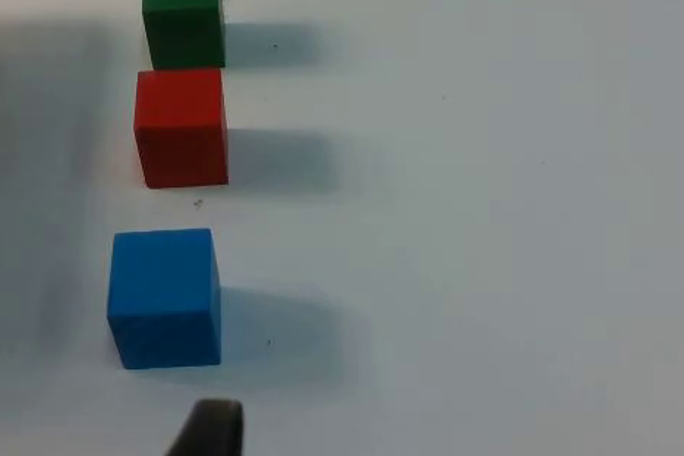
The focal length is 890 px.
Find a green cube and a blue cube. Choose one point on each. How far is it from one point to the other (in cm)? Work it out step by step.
Green cube: pixel (183, 12), depth ≈ 56.6 cm
Blue cube: pixel (164, 298), depth ≈ 41.5 cm
Offset in the image plane ≈ 16.9 cm
Depth offset = 56.6 − 41.5 = 15.1 cm
Straight-line distance = √(offset in the image plane² + depth offset²) = √(16.9² + 15.1²) = 22.7 cm
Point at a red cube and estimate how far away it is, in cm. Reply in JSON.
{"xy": [183, 128], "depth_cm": 49.3}
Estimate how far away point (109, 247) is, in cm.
50.2
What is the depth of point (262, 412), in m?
0.428
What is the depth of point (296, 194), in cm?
52.3
